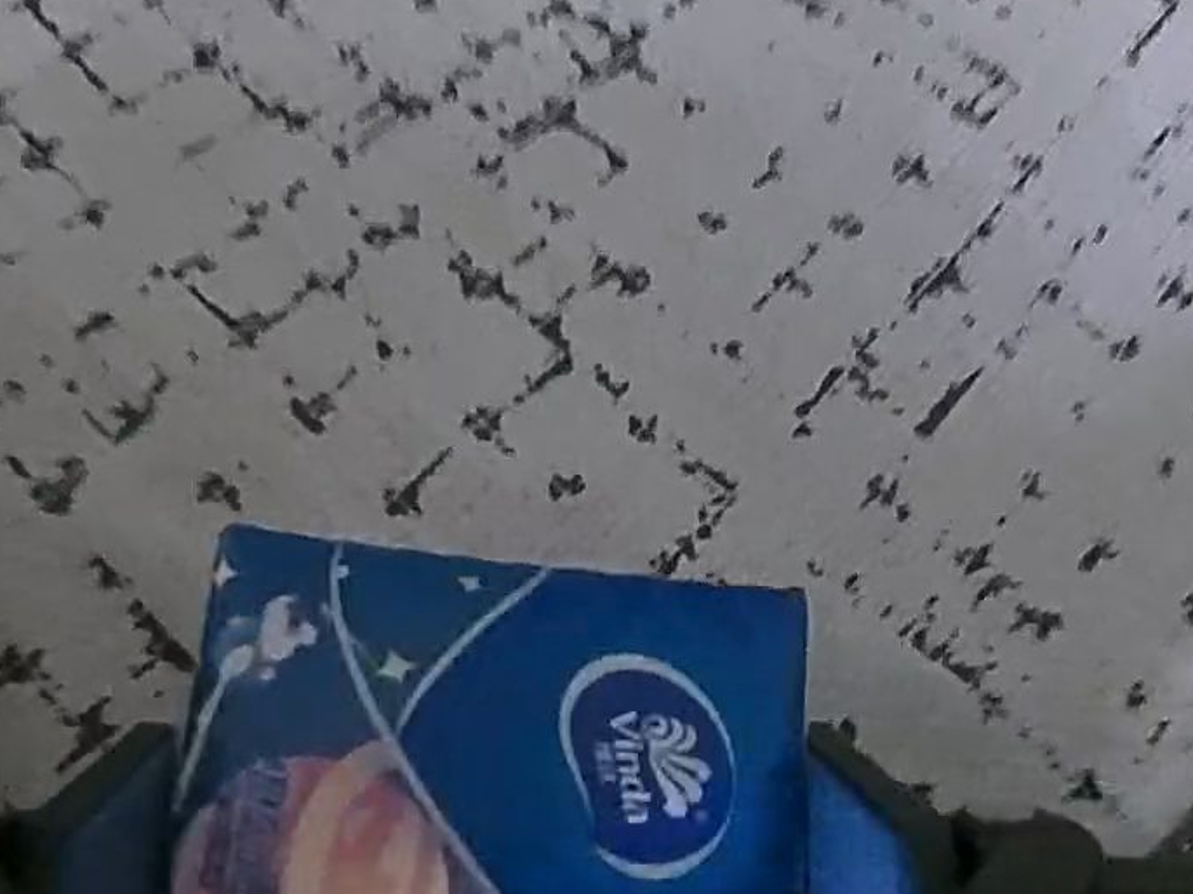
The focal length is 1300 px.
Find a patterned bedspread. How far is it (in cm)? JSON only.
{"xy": [595, 75], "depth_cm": 25.9}
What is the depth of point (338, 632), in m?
0.135
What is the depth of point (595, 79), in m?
0.258
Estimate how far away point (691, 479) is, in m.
0.219
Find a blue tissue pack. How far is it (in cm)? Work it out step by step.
Position in the image: (451, 773)
Edge pixels: (185, 741), (805, 815)
Apparent span = sqrt((805 - 185)^2 + (815 - 741)^2) = 624 px
Actual span: about 6.5 cm
Distance = focal length * actual span / apparent span = 1300 * 6.5 / 624 = 13.5 cm
